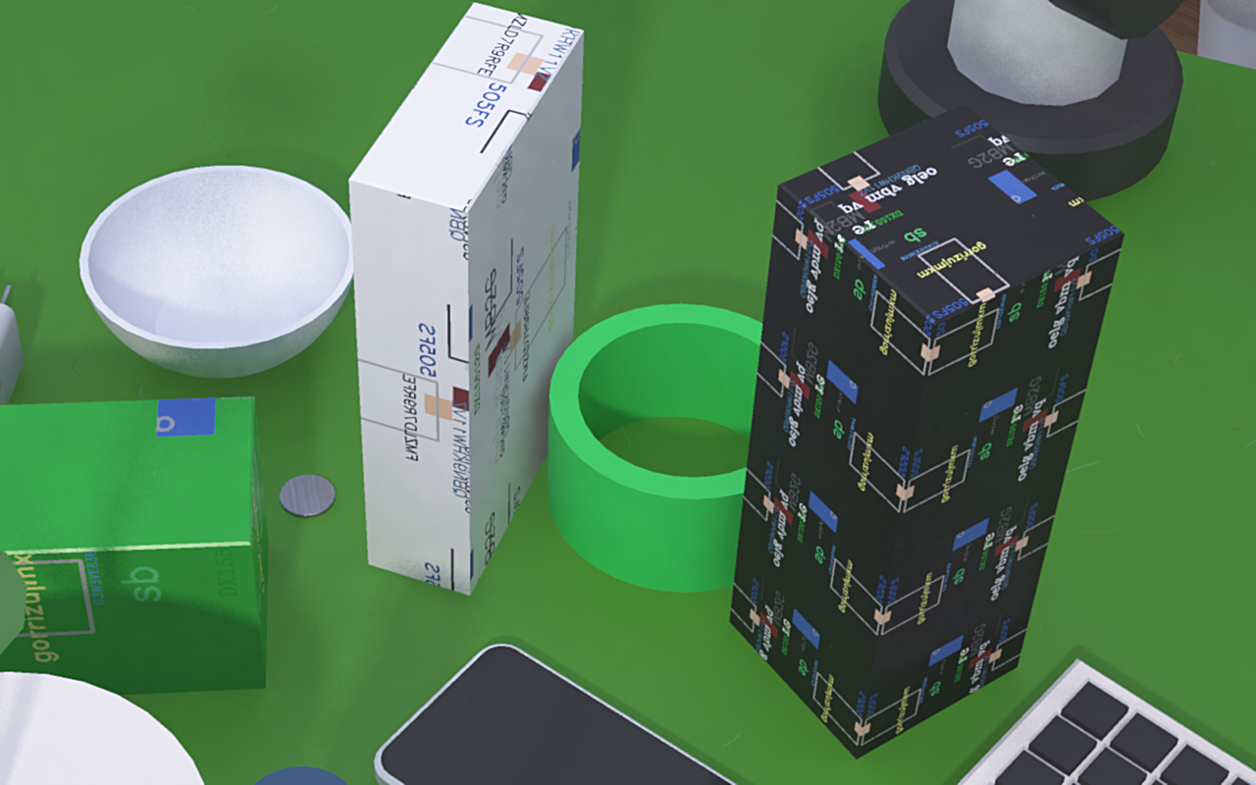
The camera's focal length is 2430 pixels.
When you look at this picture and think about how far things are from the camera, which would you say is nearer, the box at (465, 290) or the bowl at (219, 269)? box
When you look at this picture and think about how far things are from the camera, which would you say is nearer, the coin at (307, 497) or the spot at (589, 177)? coin at (307, 497)
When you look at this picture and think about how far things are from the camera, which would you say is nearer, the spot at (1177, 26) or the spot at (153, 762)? spot at (153, 762)
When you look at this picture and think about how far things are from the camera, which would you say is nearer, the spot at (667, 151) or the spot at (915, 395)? spot at (915, 395)
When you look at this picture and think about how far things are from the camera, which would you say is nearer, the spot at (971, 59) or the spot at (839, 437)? spot at (839, 437)
